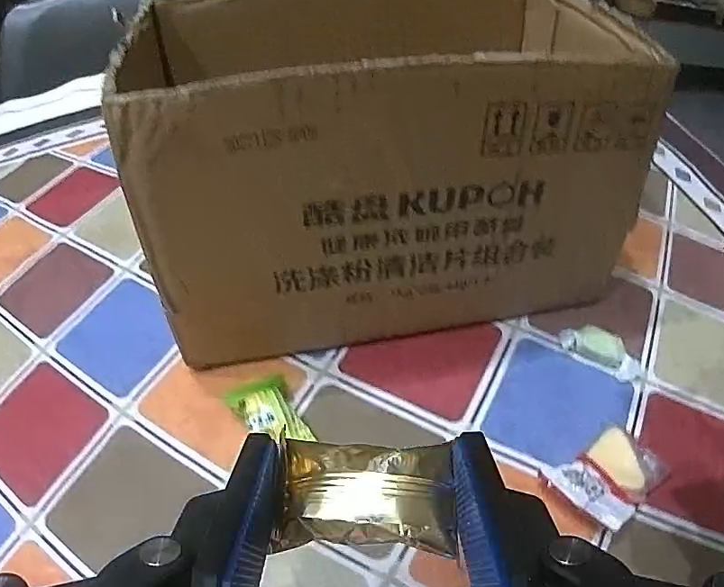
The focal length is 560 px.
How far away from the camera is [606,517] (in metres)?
0.197

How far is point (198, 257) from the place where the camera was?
0.216 m

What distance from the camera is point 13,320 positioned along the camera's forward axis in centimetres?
29.9

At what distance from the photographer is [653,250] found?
33.4 centimetres

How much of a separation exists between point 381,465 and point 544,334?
0.650 feet

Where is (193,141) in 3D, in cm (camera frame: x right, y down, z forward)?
(-5.8, -5.2, 17.9)

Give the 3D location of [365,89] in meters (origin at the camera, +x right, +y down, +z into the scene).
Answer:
(0.001, -0.069, 0.179)

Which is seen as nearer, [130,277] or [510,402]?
[510,402]

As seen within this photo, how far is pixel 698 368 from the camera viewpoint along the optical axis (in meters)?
0.265

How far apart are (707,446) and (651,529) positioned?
0.195 ft

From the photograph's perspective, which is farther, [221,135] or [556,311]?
[556,311]

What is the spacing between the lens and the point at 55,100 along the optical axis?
0.537 metres

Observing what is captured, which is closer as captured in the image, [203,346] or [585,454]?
[585,454]

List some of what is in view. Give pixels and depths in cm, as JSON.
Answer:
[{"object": "open cardboard box", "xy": [389, 183], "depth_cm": 20.9}, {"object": "pale green wrapped sweet", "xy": [591, 347], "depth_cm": 26.8}, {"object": "green candy packet", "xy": [264, 408], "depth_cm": 24.1}, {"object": "checkered tablecloth", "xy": [10, 417], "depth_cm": 25.0}, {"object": "gold-wrapped snack", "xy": [366, 493], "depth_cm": 10.7}]

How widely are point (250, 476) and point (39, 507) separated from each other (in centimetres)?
19.1

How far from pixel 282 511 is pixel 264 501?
14mm

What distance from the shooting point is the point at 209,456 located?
0.782 feet

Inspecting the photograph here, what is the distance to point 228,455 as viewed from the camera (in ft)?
0.784
